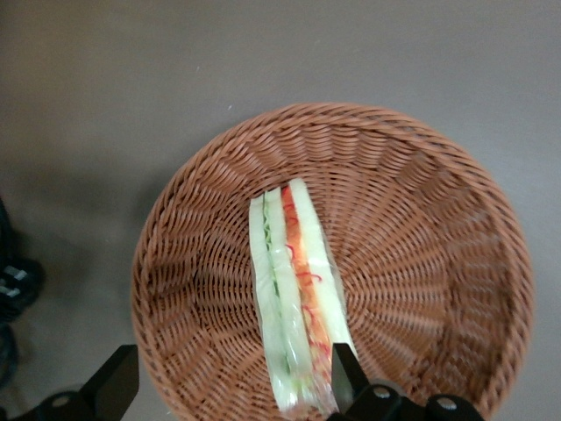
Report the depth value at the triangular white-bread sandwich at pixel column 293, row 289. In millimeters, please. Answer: 204mm
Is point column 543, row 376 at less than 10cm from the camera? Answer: no
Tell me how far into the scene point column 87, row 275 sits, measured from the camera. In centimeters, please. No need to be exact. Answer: 31cm
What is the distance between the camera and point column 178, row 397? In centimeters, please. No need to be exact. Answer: 26cm
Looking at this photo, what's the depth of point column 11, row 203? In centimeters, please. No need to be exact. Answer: 31cm
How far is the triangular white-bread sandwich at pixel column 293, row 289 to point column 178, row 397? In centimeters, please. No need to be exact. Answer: 14cm
